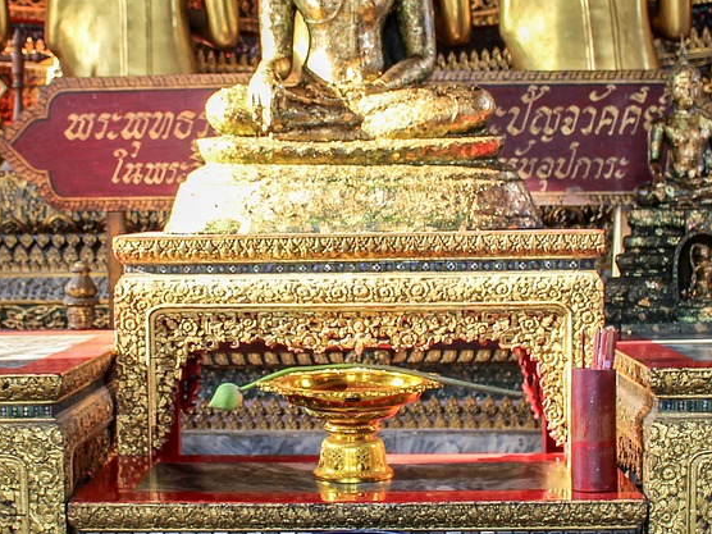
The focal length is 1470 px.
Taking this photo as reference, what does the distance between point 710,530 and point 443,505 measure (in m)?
0.43

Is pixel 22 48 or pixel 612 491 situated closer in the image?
pixel 612 491

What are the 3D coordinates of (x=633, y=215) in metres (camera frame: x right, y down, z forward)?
(0.77, -0.14, 4.08)

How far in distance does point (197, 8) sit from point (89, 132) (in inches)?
92.9

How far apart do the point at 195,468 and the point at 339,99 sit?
1019 millimetres

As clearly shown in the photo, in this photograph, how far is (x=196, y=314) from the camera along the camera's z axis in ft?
9.03

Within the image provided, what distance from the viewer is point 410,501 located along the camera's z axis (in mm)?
2432

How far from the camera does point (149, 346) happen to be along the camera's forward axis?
2766 mm

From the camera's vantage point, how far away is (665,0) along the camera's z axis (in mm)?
5625

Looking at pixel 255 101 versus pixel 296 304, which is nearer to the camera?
pixel 296 304

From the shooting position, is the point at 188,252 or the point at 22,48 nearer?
the point at 188,252

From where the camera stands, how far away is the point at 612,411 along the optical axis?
2499 millimetres

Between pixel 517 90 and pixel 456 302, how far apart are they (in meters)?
1.88

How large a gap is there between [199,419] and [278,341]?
1791mm

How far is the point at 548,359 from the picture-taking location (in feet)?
9.09

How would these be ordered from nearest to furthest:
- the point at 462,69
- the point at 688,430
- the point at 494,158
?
the point at 688,430 → the point at 494,158 → the point at 462,69

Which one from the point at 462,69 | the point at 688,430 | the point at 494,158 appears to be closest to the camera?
the point at 688,430

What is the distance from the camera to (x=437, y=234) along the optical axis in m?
2.70

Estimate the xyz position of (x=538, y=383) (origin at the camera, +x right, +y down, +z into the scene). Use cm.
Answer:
(37, 24, 300)

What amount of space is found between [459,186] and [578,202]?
150 cm

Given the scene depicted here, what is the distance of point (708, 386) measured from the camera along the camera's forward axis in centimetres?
236

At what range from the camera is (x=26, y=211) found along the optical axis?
484 centimetres

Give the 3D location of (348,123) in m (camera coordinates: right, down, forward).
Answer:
(-0.02, -0.33, 3.33)
